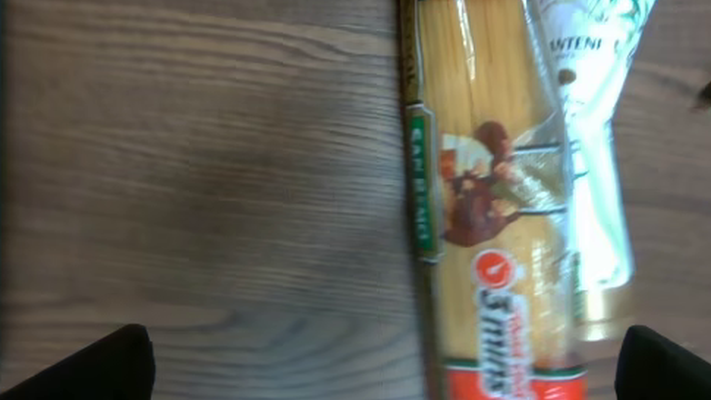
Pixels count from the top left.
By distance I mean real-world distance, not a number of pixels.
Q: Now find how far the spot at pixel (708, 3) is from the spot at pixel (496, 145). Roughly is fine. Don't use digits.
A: seventeen centimetres
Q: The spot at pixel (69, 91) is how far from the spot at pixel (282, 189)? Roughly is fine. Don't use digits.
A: thirteen centimetres
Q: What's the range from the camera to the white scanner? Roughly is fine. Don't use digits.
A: no white scanner in this image
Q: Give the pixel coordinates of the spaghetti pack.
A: (485, 213)
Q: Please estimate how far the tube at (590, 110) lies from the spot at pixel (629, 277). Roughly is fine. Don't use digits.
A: eleven centimetres
